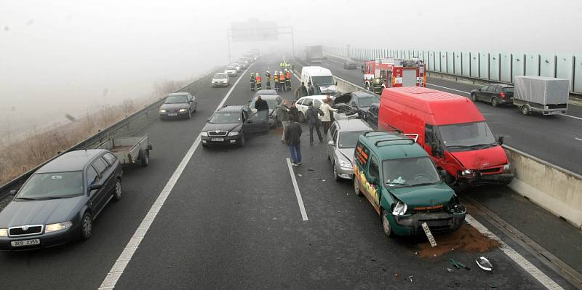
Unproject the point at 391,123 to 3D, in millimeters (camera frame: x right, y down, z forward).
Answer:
(3688, -805, 15484)

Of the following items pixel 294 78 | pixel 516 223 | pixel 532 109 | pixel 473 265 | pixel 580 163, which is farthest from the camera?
pixel 294 78

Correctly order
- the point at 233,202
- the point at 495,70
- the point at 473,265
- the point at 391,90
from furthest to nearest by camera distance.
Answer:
the point at 495,70 > the point at 391,90 > the point at 233,202 > the point at 473,265

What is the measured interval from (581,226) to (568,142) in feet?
29.4

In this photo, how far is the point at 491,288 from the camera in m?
6.65

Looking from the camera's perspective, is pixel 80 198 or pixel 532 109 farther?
pixel 532 109

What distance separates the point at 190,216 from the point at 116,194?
2.51 m

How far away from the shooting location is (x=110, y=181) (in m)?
10.8

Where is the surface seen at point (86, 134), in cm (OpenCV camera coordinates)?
(-1033, -55, 2127)

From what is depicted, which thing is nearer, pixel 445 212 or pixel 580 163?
pixel 445 212

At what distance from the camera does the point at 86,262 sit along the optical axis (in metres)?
8.00

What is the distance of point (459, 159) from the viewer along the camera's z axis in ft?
35.7

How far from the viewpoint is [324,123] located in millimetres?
17875

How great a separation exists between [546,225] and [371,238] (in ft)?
12.3

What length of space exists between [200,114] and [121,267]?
1919 cm

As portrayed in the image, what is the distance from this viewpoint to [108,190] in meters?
10.6

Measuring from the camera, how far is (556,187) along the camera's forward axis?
374 inches

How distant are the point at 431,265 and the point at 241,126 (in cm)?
1125

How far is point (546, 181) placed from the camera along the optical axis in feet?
32.3

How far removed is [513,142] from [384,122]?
5155 mm

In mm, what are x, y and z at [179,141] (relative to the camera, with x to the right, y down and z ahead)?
(-5019, -163, 18875)

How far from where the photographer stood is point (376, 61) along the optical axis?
110ft

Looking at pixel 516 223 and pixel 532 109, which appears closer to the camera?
pixel 516 223
